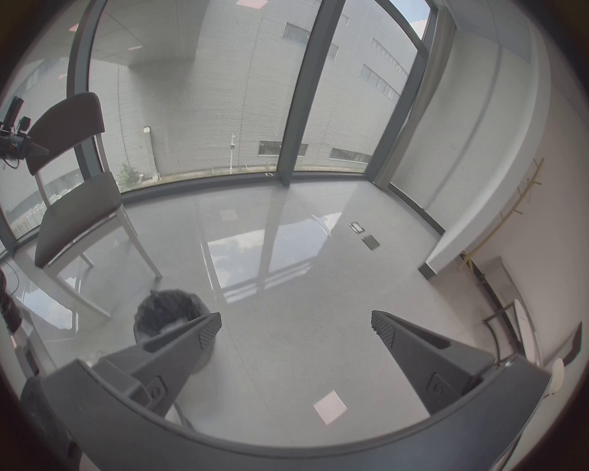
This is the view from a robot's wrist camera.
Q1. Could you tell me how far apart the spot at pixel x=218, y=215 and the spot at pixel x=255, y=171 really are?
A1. 0.60 meters.

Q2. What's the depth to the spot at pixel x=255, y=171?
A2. 1.34 meters.

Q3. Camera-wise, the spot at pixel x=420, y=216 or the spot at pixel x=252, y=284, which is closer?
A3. The spot at pixel x=252, y=284.

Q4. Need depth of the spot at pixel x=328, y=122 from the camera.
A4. 1.29 meters.

